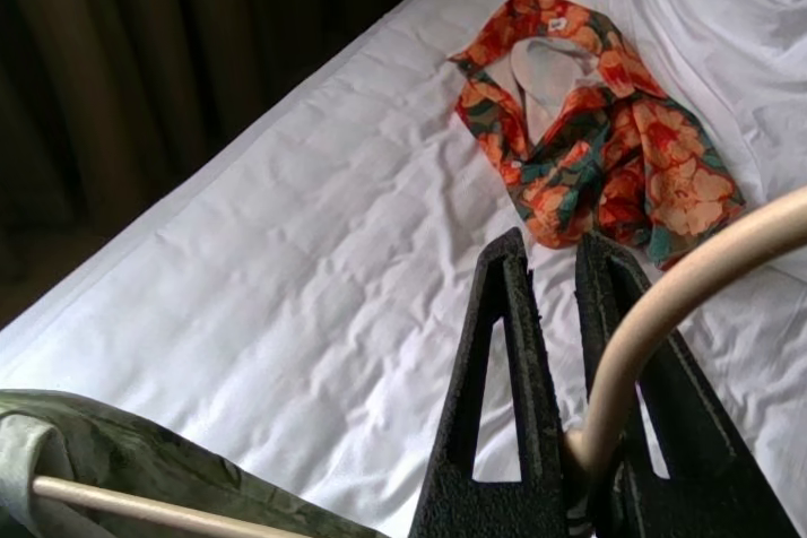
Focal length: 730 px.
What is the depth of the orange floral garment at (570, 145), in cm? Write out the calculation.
True size ~ 21.6 cm
Opposite edges: (509, 190), (655, 84)
Apparent size = sqrt((655 - 509)**2 + (190 - 84)**2) = 180 px
Depth = focal length * true size / apparent size = 730 * 21.6 / 180 = 87.6 cm
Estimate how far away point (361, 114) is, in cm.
93.8
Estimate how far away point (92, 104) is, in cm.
135.9
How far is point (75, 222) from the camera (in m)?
1.621
